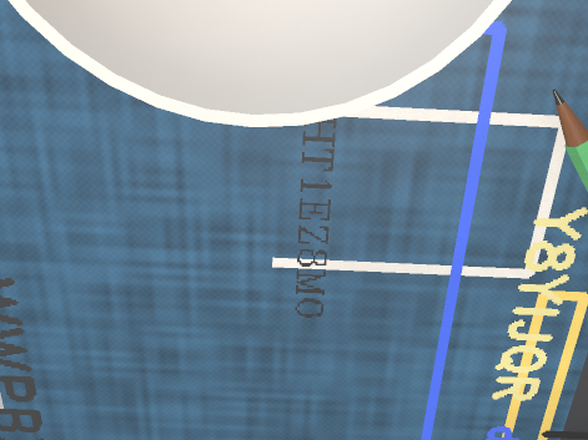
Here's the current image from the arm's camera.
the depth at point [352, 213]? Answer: It's 20.7 centimeters away.
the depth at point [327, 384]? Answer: It's 24.1 centimeters away.
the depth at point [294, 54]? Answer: It's 16.1 centimeters away.
